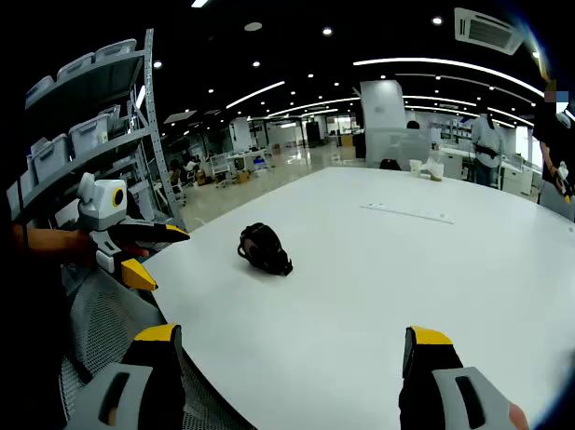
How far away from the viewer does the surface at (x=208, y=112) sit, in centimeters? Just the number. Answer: 487.1
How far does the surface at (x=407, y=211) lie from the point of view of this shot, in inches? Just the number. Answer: 19.8
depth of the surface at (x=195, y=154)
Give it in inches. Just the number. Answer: 208.9
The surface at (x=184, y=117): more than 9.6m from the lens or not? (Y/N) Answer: N
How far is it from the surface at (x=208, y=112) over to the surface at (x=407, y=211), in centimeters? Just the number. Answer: 594.1
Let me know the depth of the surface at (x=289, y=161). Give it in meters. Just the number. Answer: 5.139
